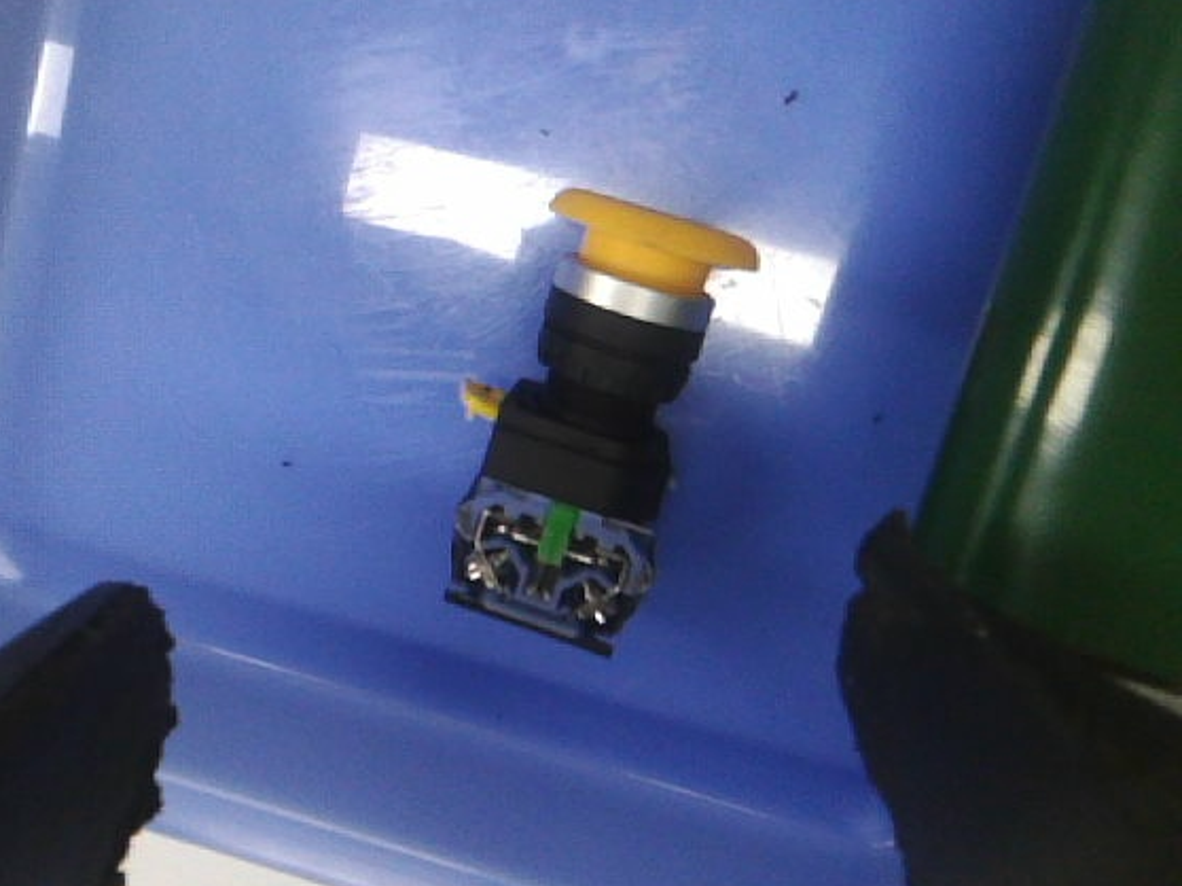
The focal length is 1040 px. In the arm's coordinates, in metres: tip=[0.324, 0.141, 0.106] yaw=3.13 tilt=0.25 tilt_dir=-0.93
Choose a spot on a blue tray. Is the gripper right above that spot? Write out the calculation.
Blue tray: pixel (187, 217)
Where the gripper would land: (555, 530)
Offset right in the image ≈ -0.080 m
Offset up in the image ≈ 0.053 m
Image right, in the arm's axes = (cos(yaw), sin(yaw)) = (cos(3.13), sin(3.13)) = (-1.000, 0.012)
Image up, in the arm's axes = (-sin(yaw), cos(yaw)) = (-0.012, -1.000)
Move = offset right × image right + offset up × image up = -0.080 × (-1.000, 0.012) + 0.053 × (-0.012, -1.000) = (0.079, -0.054) m
New position = tip + move = (0.324, 0.141) + (0.079, -0.054) = (0.403, 0.087) m
Distance to move = √(0.079² + (-0.054)²) = 0.096 m
Lined up (within 0.02 m)? 0.096 ≥ 0.02, so no
